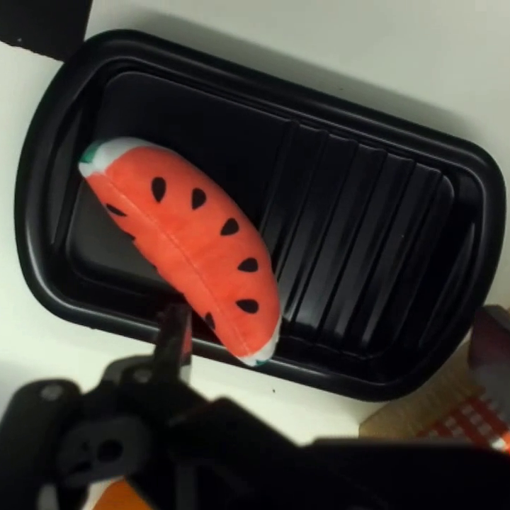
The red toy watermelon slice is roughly 5.3cm across.
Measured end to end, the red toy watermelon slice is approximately 12.4cm.
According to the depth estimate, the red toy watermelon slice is 25.5cm from the camera.
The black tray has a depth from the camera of 28.1cm.
